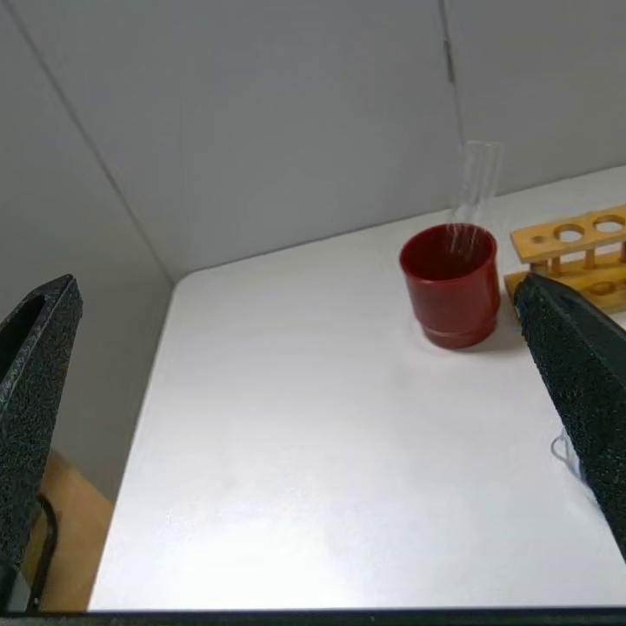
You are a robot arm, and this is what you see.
Q: I'm about to grab the red cup. How wide is it?
[A] 22.9 centimeters [B] 7.3 centimeters [C] 12.9 centimeters
A: B
Q: The red cup length?
[A] 7.6 centimeters [B] 11.3 centimeters
A: B
